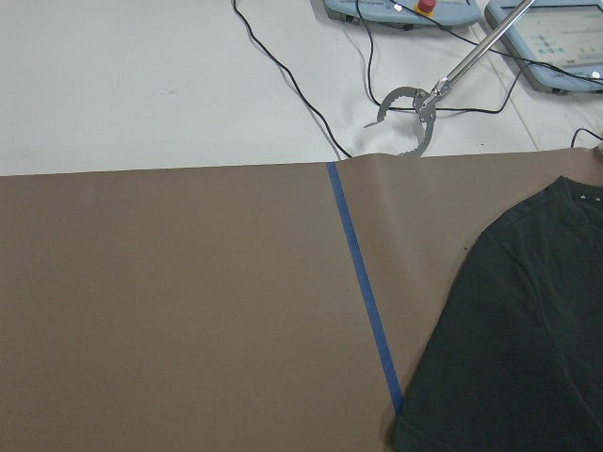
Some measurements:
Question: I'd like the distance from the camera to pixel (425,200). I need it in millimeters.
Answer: The depth is 469 millimeters.

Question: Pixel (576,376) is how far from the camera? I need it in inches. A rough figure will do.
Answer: 16 inches, roughly.

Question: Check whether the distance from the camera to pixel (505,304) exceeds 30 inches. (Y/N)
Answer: N.

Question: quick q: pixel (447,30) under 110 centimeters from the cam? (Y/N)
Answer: Y.

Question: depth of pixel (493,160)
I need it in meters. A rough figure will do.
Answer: Somewhere near 0.52 meters.

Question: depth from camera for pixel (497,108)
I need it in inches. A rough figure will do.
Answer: It's roughly 29 inches from the lens.

